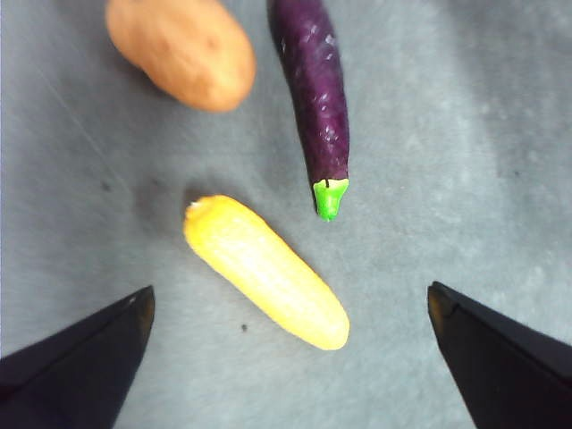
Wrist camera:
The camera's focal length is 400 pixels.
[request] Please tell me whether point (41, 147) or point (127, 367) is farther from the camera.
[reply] point (41, 147)
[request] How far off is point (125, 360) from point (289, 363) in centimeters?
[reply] 18.5 centimetres
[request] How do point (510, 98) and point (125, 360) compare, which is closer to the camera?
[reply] point (125, 360)
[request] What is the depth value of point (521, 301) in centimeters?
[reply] 38.0 centimetres
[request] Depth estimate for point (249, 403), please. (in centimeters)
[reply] 26.5 centimetres
